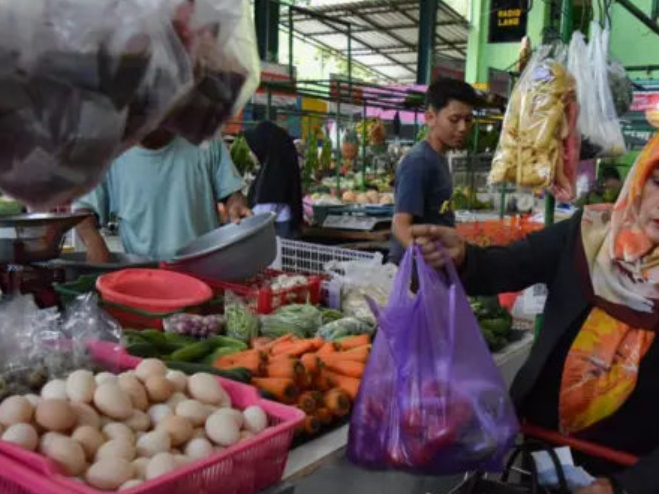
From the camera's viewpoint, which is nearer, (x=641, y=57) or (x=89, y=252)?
(x=89, y=252)

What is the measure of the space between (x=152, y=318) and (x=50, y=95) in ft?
5.84

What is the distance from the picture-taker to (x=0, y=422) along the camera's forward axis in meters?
1.32

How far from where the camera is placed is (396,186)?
3.49 meters

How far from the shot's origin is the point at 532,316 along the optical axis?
10.5 ft

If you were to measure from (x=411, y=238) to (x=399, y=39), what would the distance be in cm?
2167

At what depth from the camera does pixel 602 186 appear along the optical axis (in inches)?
321

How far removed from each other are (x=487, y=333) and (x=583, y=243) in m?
0.85

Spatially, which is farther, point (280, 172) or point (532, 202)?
point (532, 202)

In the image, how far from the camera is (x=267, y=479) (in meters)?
1.44

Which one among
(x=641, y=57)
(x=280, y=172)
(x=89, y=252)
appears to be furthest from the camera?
(x=641, y=57)

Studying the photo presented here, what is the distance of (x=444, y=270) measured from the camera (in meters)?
1.81

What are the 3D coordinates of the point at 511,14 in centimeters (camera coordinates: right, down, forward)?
(460, -588, 1646)

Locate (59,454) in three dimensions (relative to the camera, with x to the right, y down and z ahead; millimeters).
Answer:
(-497, 382, 1224)

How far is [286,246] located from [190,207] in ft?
2.90

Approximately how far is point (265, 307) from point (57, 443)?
1.41 m

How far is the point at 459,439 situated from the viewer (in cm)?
157

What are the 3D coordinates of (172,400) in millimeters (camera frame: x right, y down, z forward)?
(-362, 356, 1531)

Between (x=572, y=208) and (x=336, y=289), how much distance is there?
5.00 meters

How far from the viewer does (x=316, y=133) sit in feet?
33.8

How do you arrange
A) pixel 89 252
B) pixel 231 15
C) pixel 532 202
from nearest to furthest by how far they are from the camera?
1. pixel 231 15
2. pixel 89 252
3. pixel 532 202

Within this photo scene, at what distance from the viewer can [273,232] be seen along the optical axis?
9.71 ft

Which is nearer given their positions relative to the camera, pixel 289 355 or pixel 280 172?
pixel 289 355
